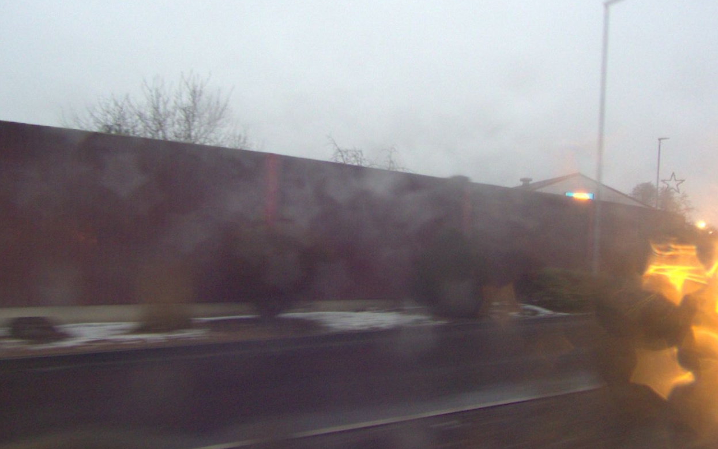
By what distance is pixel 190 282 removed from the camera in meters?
10.8

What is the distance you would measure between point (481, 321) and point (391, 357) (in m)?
2.63

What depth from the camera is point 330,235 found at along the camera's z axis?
41.9ft

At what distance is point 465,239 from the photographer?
42.0 feet

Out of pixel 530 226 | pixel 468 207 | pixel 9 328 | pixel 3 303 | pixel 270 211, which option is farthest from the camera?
pixel 530 226

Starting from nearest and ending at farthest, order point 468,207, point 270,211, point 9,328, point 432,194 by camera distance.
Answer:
point 9,328 < point 270,211 < point 432,194 < point 468,207

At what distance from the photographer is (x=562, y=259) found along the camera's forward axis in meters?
18.4

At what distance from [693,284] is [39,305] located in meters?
9.48

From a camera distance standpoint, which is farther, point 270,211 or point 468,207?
point 468,207

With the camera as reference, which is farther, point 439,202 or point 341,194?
point 439,202

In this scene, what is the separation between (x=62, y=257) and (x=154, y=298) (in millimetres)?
1920

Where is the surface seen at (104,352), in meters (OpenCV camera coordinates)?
(-3.56, 1.72, 7.61)

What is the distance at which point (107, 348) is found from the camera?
7.62 metres

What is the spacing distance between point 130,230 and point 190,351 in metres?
3.21

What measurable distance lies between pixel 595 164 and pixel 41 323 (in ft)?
46.1

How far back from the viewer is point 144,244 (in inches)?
408

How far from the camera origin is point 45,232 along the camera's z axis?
31.0 ft

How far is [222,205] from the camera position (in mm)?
11260

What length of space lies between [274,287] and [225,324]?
3.52ft

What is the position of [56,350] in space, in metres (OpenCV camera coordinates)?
(-4.06, 1.61, 7.28)

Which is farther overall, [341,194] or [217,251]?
[341,194]

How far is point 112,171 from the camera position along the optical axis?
396 inches

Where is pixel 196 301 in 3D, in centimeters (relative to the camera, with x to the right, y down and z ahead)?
(-322, 147, 1101)
